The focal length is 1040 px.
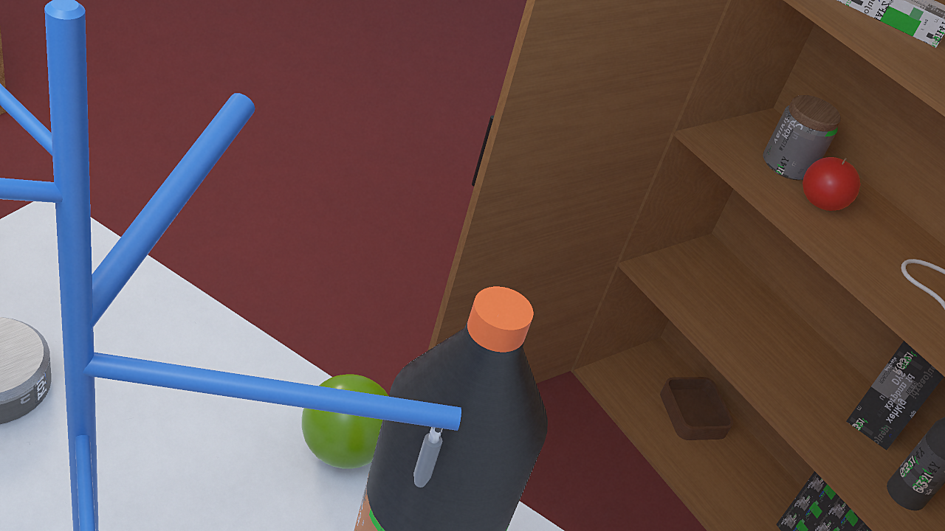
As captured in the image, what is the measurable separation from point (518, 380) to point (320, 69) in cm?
214.4

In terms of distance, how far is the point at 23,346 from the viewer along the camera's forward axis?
776 mm

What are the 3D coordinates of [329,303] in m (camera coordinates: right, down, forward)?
(-0.271, 0.072, 1.980)

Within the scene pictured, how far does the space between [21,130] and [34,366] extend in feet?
5.096

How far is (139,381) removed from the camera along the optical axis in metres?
0.464

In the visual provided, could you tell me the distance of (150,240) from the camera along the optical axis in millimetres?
472

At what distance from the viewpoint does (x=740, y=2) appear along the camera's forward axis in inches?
58.43

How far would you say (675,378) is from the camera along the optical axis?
6.483 feet

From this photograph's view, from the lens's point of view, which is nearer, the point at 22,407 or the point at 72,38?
the point at 72,38

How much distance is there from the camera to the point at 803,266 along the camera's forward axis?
1768mm

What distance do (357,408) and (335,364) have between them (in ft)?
4.635

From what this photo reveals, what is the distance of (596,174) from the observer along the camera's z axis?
1582 mm

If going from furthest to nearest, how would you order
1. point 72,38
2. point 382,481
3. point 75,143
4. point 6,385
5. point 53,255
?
1. point 53,255
2. point 6,385
3. point 382,481
4. point 75,143
5. point 72,38

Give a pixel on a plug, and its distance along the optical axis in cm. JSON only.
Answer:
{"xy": [427, 457], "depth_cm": 50.3}

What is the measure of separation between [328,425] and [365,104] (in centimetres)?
181.7

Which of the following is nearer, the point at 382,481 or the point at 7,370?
the point at 382,481

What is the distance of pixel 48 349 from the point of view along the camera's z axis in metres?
0.783

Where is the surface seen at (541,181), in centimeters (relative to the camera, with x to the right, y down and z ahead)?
(10.0, -12.2, 151.6)
